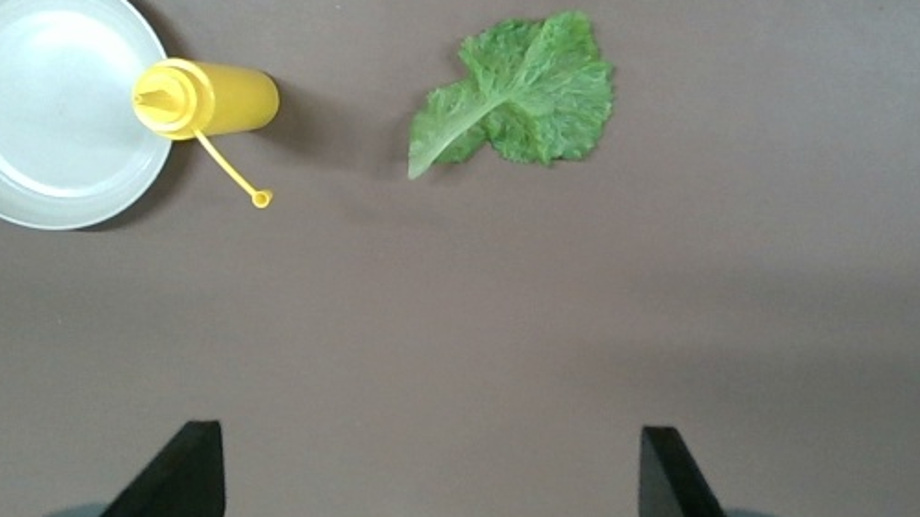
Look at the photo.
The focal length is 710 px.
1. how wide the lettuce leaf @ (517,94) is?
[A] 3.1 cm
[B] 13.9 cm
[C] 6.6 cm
B
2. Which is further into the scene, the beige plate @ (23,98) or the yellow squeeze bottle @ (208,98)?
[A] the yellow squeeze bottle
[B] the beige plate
B
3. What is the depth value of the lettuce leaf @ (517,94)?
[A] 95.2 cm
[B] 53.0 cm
B
